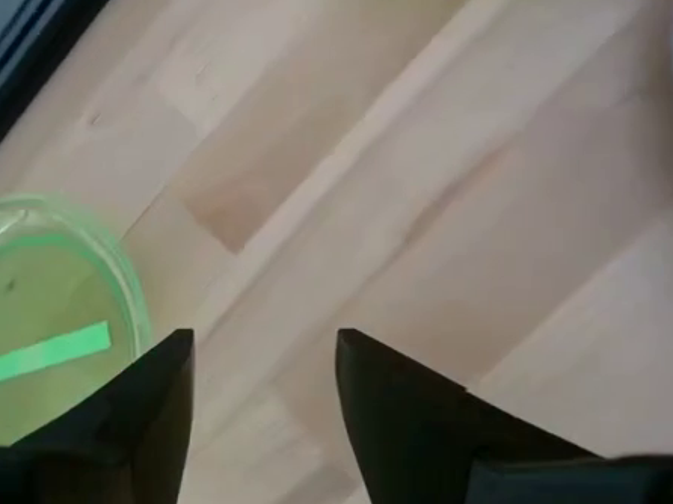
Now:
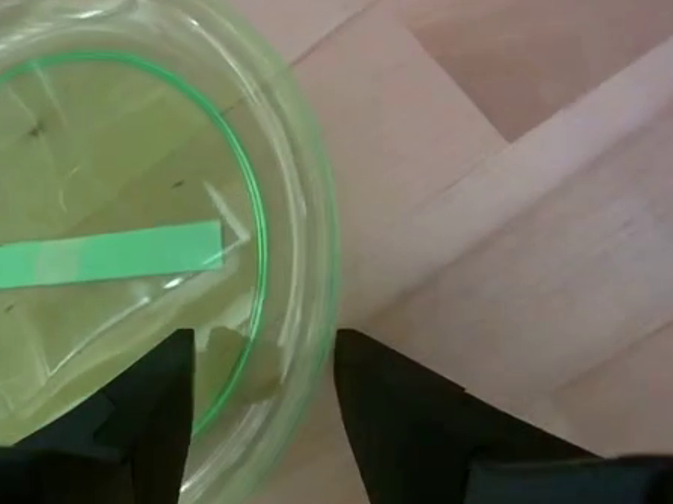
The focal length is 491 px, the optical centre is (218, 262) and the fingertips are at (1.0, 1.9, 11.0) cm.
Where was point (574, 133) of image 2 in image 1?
[263, 244]
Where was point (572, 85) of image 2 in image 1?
[259, 218]
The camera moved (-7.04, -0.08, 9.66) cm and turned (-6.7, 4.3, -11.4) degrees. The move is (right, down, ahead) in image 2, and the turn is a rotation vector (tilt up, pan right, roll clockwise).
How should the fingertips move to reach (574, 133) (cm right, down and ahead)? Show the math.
In image 1: (263, 244)
Lens distortion: small
With the camera's turn undone = (263, 244) rotated by (6.7, -4.3, 11.4) degrees = (235, 192)
Disparity in x = 235 - 574 = -339 px
Pixels from centre = 235 - 218 = 17 px
Depth = (focal length * move right - pixels from centre * move ahead) / disparity = (491 * (-7.04) - 17 * 9.66) / (-339) = (-3456.64 - 164.22) / (-339) = -3620.86 / (-339) = 10.7 cm
Right of the camera: about 7.9 cm
Down from the camera: about -2.9 cm
Offset = (right, down, depth) - fingertips = (7.9, -2.9, 10.7) - (1.0, 1.9, 11.0) = (6.9, -4.8, -0.3) cm
Is that point where the fingertips would close? no
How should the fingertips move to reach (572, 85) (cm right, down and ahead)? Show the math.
In image 1: (259, 218)
Lens distortion: small
With the camera's turn undone = (259, 218) rotated by (6.7, -4.3, 11.4) degrees = (236, 165)
Disparity in x = 236 - 572 = -336 px
Pixels from centre = 236 - 218 = 18 px
Depth = (focal length * move right - pixels from centre * move ahead) / disparity = (491 * (-7.04) - 18 * 9.66) / (-336) = (-3456.64 - 173.88) / (-336) = -3630.52 / (-336) = 10.8 cm
Right of the camera: about 7.9 cm
Down from the camera: about -4.0 cm
Offset = (right, down, depth) - fingertips = (7.9, -4.0, 10.8) - (1.0, 1.9, 11.0) = (6.9, -5.9, -0.2) cm
Is that point where the fingertips would close? no
